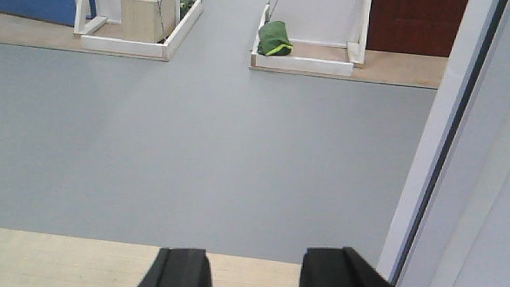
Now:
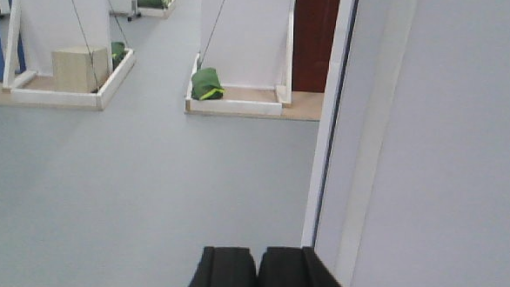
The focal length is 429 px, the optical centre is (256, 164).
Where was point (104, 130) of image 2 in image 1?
[168, 83]
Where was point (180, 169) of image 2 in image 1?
[242, 129]
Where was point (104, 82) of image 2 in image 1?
[170, 31]
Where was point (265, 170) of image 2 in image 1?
[330, 137]
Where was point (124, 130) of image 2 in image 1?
[188, 83]
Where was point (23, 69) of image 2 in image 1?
[93, 14]
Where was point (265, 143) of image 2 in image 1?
[332, 107]
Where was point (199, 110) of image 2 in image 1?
[265, 67]
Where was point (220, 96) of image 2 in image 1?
[288, 52]
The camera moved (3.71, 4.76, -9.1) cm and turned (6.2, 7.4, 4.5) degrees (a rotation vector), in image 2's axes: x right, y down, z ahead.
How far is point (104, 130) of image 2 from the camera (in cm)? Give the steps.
In image 1: (168, 83)
Lens distortion: small
Corrected for the turn = (168, 83) rotated by (-6.2, -7.4, -4.5) degrees = (106, 138)
Disparity in y = 138 − 130 = 8 px, too small to triangulate
Estimated depth ≈ 238.2 cm
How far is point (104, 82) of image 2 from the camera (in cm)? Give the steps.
In image 1: (170, 31)
Lens distortion: small
Corrected for the turn = (170, 31) rotated by (-6.2, -7.4, -4.5) degrees = (105, 86)
Disparity in y = 86 − 82 = 4 px, too small to triangulate
Estimated depth ≈ 283.9 cm
